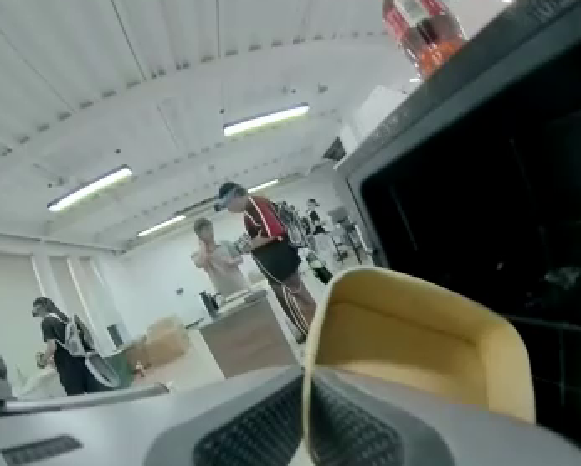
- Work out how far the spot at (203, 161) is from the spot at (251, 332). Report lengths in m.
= 3.22
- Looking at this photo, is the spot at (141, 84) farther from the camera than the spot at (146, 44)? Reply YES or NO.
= YES
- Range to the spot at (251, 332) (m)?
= 1.44
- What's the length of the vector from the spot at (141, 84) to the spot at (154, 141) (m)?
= 1.05
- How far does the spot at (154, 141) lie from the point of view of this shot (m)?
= 2.97
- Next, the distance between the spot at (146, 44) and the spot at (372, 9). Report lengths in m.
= 2.26
